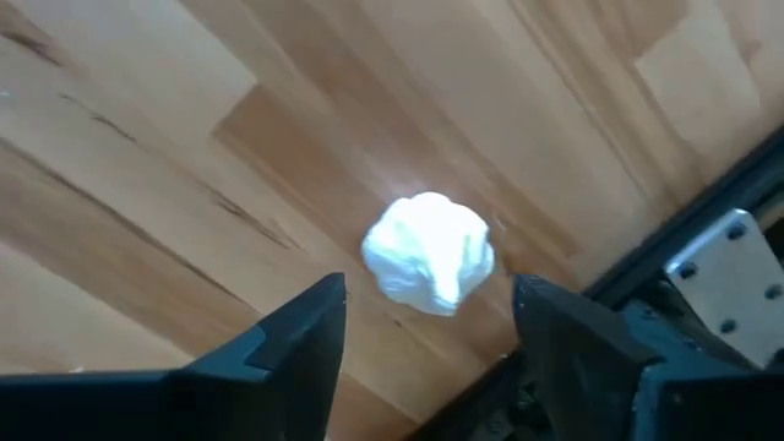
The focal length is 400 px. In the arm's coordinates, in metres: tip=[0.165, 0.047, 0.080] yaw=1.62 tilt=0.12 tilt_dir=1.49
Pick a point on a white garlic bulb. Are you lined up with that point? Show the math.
White garlic bulb: at (429, 252)
Spot straight below the gripper: (401, 192)
Gap right in the picture: about 0.007 m
Gap up in the picture: about -0.013 m
Picture right, in the arm's axes = (cos(yaw), sin(yaw)) = (cos(1.62), sin(1.62)) = (-0.049, 0.999)
Picture up, in the arm's axes = (-sin(yaw), cos(yaw)) = (-0.999, -0.049)
Move = gap right * picture right + gap up * picture up = 0.007 * (-0.049, 0.999) + (-0.013) * (-0.999, -0.049) = (0.013, 0.008) m
New position = tip + move = (0.165, 0.047) + (0.013, 0.008) = (0.178, 0.055) m
Length of the move = sqrt(0.013^2 + 0.008^2) = 0.015 m
Lined up (within 0.02 m)? 0.015 < 0.02, so yes
